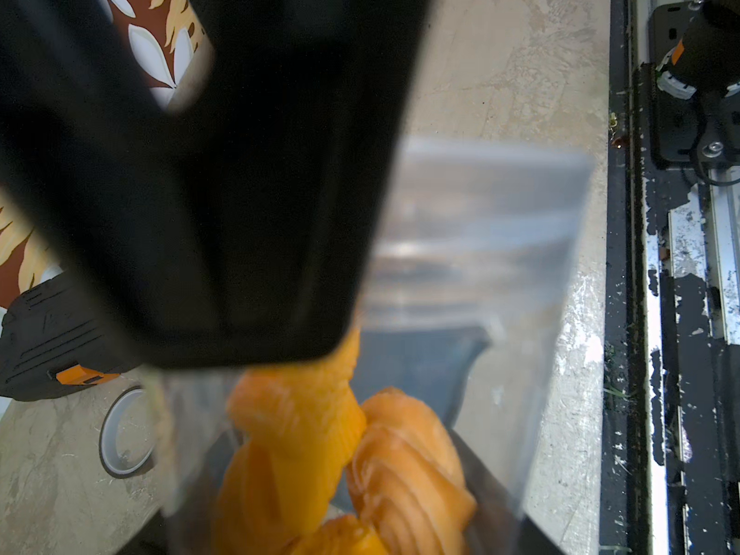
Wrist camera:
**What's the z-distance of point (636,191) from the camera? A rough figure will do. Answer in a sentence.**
The camera is 33 centimeters from point (636,191).

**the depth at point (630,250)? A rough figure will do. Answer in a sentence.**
Its depth is about 31 centimeters.

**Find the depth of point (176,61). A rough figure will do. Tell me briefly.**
Estimated at 60 centimeters.

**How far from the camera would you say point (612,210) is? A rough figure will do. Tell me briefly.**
Roughly 33 centimeters.

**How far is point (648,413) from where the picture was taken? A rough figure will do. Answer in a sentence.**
The depth is 27 centimeters.

